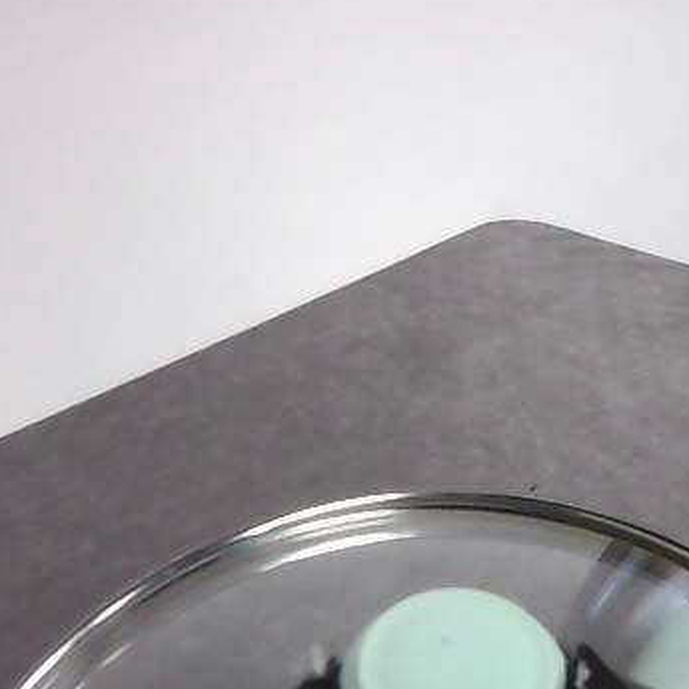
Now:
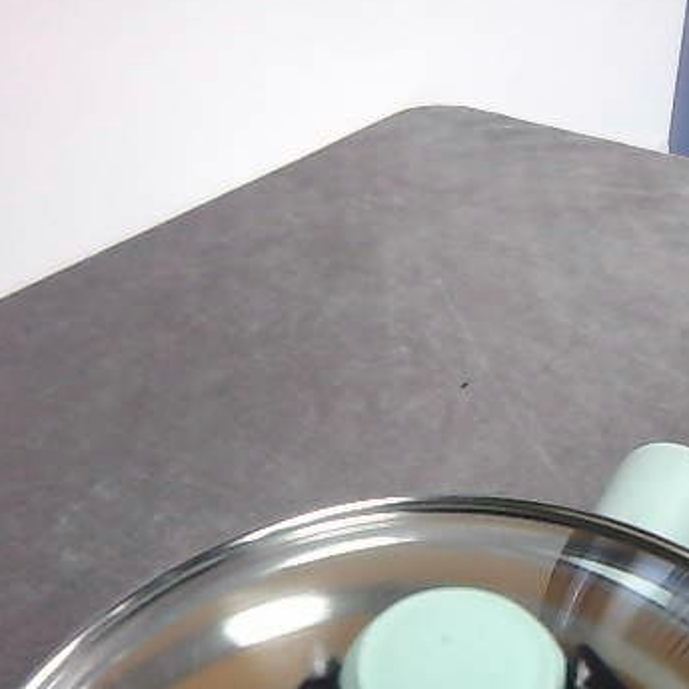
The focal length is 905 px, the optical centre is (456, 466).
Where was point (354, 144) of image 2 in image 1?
[438, 254]
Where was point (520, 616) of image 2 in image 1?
moved
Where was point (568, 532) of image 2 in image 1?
moved
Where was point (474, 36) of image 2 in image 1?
[552, 158]
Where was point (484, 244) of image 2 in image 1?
[555, 355]
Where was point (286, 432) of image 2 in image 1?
hidden
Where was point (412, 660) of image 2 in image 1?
moved
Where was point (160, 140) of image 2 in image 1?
[270, 249]
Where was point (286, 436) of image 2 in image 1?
hidden
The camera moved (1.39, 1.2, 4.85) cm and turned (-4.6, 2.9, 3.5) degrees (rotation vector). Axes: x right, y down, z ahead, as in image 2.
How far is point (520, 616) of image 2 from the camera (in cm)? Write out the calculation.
Same point in image 1: it moved, so can't triangulate
Depth by eye ~ 12.1 cm
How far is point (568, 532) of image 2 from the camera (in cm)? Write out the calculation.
Same point in image 1: it moved, so can't triangulate
Depth by eye ~ 19.0 cm
